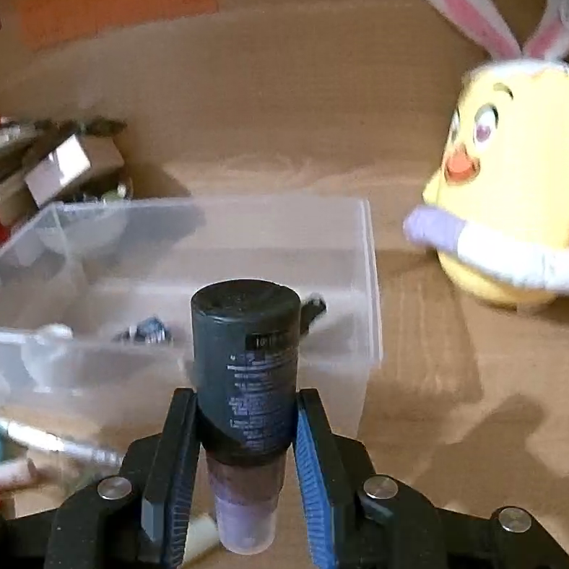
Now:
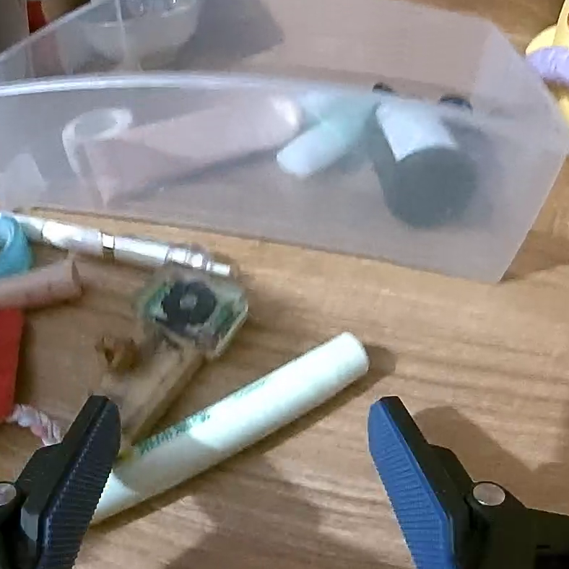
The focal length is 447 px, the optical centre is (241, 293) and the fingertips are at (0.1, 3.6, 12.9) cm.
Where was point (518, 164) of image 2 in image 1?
[333, 389]
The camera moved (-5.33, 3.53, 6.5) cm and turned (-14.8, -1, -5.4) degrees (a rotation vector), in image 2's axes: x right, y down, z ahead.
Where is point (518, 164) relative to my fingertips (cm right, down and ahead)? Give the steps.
Match in image 1: (333, 389)
Lens distortion: too large to triangulate
Estimated depth ≈ 12.4 cm
Right of the camera ≈ 9.3 cm
Down from the camera ≈ -4.3 cm
Offset = (right, down, depth) - fingertips = (9.3, -4.3, 12.4) - (0.1, 3.6, 12.9) = (9.2, -7.9, -0.5) cm
Between the fingers? no
